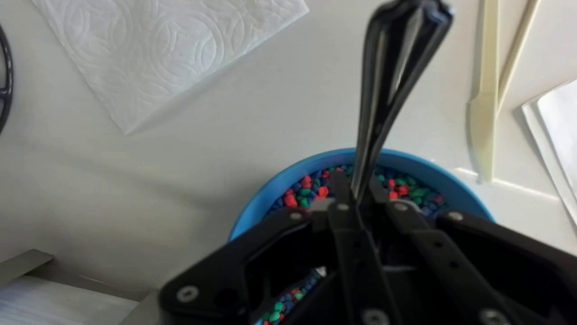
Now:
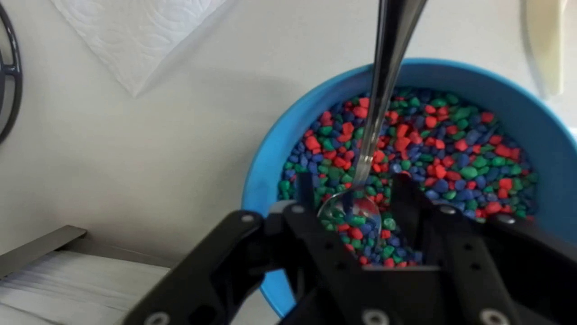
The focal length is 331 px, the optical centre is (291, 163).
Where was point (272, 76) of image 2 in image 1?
[259, 134]
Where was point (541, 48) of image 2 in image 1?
[480, 142]
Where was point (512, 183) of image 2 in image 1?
hidden
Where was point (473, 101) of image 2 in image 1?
[427, 184]
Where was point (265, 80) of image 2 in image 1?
[252, 136]
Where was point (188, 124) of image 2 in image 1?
[175, 166]
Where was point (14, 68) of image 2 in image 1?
[6, 91]
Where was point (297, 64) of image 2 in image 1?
[283, 127]
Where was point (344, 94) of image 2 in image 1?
[326, 164]
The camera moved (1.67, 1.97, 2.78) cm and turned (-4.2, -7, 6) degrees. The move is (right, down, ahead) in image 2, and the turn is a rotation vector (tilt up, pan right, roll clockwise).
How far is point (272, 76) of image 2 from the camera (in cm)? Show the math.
Same point in image 1: (259, 134)
Lens distortion: small
With the camera's turn undone = (259, 134) rotated by (4.2, 7, -6) degrees = (295, 111)
Parallax in y = 111 - 76 = 35 px
Pixels from centre = 111 - 163 = -52 px
Depth = (focal length * move down - pixels from centre * move ahead) / parallax = (331 * 1.97 - (-52) * 2.78) / 35 = (652.07 - (-144.56)) / 35 = 796.63 / 35 = 22.8 cm
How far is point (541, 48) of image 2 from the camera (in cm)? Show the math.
Same point in image 1: (480, 142)
Lens distortion: small
With the camera's turn undone = (480, 142) rotated by (4.2, 7, -6) degrees = (535, 91)
Parallax in y = 91 - 48 = 43 px
Pixels from centre = 91 - 163 = -72 px
Depth = (focal length * move down - pixels from centre * move ahead) / parallax = (331 * 1.97 - (-72) * 2.78) / 43 = (652.07 - (-200.16)) / 43 = 852.23 / 43 = 19.8 cm
